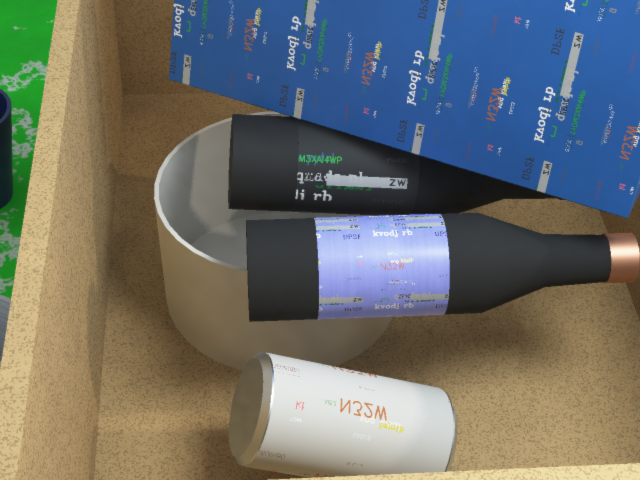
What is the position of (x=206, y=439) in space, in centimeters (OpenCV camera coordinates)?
(-7.2, 12.6, 79.0)

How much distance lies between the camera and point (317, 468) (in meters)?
0.71

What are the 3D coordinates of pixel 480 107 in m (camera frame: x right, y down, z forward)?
(0.092, -0.076, 0.717)

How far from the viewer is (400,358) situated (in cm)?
84.6

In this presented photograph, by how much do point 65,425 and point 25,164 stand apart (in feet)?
1.30

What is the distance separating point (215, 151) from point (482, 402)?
259mm

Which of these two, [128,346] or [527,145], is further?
[128,346]

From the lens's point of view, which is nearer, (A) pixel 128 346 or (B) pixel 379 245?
(B) pixel 379 245

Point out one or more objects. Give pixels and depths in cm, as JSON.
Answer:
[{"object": "can", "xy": [337, 421], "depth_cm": 70.0}]

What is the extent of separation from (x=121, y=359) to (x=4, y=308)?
10.9 cm

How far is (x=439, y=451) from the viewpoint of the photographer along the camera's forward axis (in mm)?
720

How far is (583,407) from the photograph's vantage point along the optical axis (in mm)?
818

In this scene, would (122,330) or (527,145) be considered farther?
(122,330)

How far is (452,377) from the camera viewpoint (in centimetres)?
83.4

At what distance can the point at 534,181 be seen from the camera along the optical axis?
28.47 inches

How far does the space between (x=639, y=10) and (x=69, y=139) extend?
1.043 feet

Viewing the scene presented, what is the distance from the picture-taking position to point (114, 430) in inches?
31.26

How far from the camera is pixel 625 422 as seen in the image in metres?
0.81
